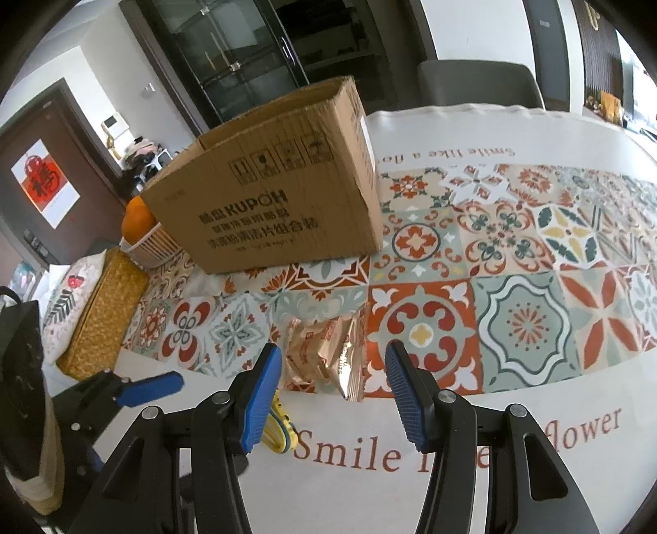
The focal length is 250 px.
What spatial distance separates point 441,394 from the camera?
7.6 cm

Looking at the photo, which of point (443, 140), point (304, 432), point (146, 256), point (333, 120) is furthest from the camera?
point (146, 256)

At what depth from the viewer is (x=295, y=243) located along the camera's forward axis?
0.799 ft

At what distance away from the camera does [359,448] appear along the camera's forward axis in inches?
5.98

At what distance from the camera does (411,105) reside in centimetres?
124.7

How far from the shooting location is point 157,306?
0.34 m

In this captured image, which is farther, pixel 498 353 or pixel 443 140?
pixel 443 140

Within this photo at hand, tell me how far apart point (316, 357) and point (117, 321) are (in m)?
0.39

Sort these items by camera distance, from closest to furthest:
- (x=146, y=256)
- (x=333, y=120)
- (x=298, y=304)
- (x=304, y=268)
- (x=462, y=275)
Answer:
(x=333, y=120), (x=462, y=275), (x=298, y=304), (x=304, y=268), (x=146, y=256)

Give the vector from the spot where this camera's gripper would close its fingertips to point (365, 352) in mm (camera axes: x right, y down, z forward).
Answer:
(21, 10, 37)

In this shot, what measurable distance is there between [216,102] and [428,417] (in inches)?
74.09

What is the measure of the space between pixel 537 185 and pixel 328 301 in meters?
0.30

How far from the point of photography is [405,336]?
7.53 inches

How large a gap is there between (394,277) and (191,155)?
0.31 meters

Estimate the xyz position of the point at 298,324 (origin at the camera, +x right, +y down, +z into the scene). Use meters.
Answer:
(-0.029, 0.036, 0.219)

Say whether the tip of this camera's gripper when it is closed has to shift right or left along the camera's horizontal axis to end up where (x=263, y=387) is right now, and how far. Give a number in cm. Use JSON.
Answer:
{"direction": "left", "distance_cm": 2.8}

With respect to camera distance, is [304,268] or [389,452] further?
[304,268]

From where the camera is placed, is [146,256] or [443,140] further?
[146,256]

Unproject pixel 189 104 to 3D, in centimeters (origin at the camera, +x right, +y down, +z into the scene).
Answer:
(-95.3, -119.0, 116.6)

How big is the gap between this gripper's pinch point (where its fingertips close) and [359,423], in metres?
0.08

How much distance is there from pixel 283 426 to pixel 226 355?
114 millimetres

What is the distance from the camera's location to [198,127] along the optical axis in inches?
51.14

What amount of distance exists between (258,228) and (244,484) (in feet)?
0.77

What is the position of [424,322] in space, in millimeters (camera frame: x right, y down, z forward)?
(74, 32, 192)

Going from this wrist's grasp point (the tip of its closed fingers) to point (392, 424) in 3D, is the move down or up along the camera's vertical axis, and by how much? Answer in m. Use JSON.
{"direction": "down", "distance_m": 0.063}

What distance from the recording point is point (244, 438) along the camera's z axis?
6.4cm

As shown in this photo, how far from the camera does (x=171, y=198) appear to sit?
206 millimetres
